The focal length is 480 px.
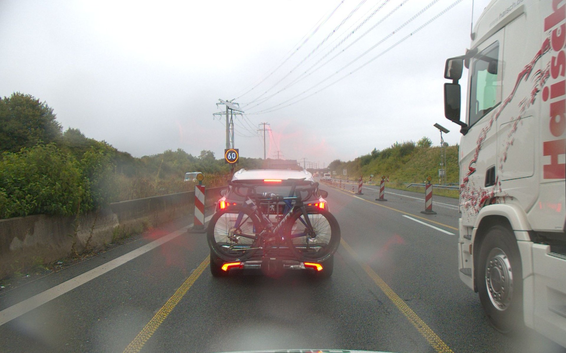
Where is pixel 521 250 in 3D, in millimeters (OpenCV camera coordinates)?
(2179, 679, 4425)

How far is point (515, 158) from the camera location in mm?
4541

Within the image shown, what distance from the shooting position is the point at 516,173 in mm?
4506

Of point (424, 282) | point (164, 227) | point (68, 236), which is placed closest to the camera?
point (424, 282)

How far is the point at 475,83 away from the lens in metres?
5.10

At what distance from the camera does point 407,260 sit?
868cm

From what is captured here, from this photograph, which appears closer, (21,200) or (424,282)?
(424,282)

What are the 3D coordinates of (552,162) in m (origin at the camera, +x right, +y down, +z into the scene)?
(2.16, -0.08, 3.89)

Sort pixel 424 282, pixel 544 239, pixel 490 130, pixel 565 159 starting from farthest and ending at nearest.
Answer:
pixel 424 282 → pixel 490 130 → pixel 544 239 → pixel 565 159

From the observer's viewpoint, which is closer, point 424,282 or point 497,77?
point 497,77

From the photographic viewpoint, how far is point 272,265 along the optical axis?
570cm

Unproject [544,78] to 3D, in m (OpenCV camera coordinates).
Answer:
(2.23, -0.79, 4.13)

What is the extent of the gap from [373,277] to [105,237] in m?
5.85

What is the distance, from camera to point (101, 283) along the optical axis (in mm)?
6623

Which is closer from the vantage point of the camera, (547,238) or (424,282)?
(547,238)

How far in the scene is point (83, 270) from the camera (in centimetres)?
751

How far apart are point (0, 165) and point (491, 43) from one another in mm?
8505

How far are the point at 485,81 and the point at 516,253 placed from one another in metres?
1.81

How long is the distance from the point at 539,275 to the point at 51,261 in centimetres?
703

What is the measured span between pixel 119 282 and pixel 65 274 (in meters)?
1.16

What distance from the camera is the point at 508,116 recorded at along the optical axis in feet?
15.4

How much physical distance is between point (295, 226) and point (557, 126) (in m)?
3.46

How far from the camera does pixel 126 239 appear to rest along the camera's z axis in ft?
35.5
